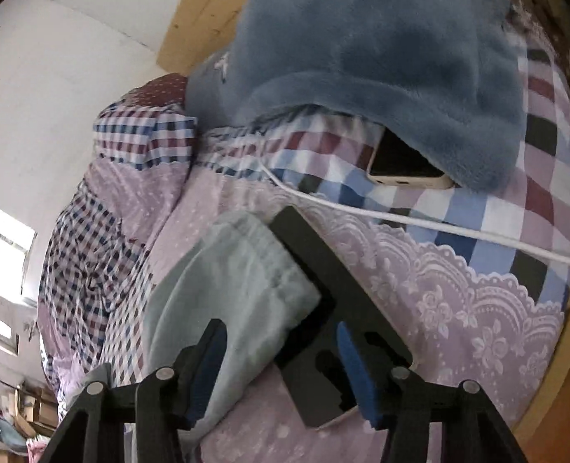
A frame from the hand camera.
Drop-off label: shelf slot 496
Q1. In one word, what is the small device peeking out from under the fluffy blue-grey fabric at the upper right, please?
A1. Phone

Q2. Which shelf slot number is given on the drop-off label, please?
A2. The label gives shelf slot 496.

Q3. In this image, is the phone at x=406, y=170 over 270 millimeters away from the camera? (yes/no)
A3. No

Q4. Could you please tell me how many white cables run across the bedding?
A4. There is one white cable running across the bedding.

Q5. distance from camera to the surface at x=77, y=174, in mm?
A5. 981 millimeters

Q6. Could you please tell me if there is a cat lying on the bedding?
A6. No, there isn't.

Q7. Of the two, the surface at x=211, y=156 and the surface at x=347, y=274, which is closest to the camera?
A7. The surface at x=347, y=274

